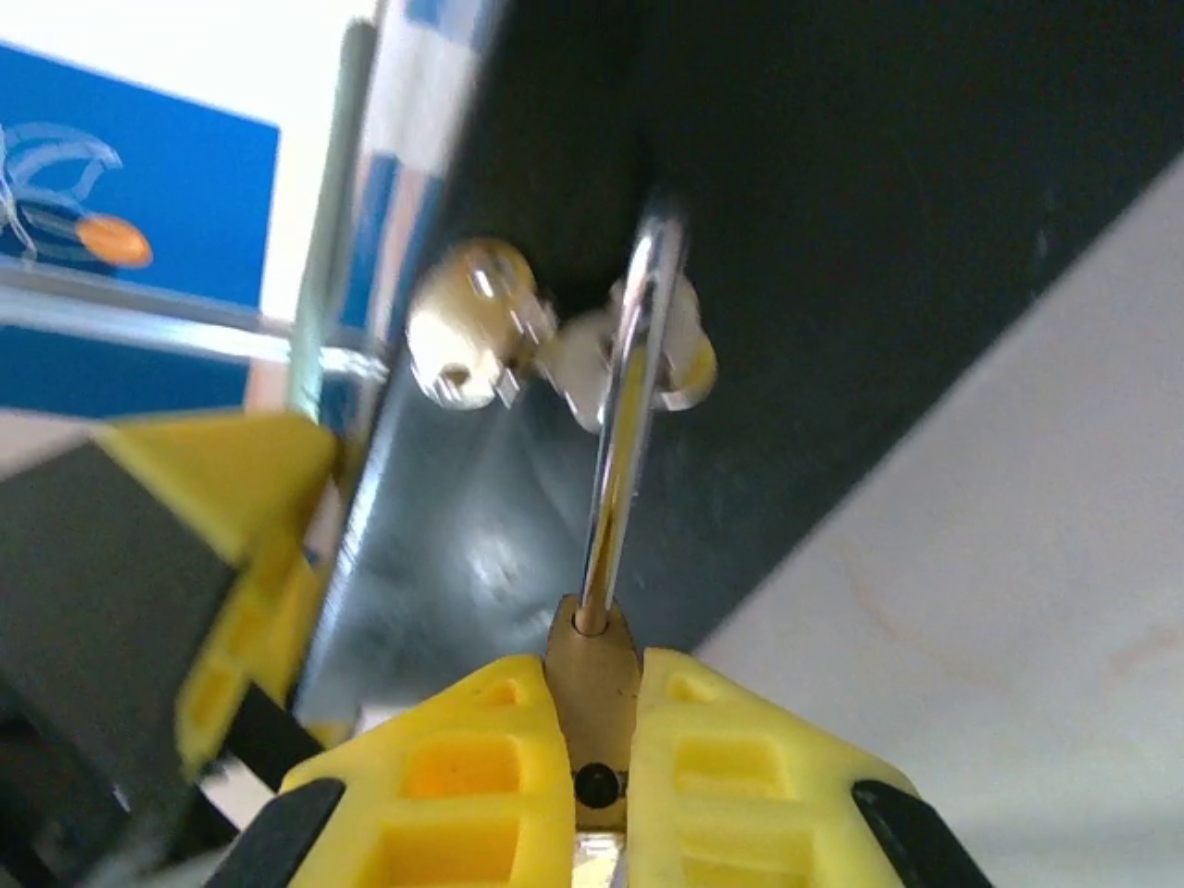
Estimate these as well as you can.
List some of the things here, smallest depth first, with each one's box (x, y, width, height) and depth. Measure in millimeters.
1. metal rod: [574, 198, 114, 438]; 75 mm
2. shiny metal knob: [405, 239, 152, 170]; 85 mm
3. shiny metal knob: [536, 276, 182, 155]; 87 mm
4. blue printed box: [0, 43, 279, 373]; 622 mm
5. metal rod: [0, 263, 387, 116]; 718 mm

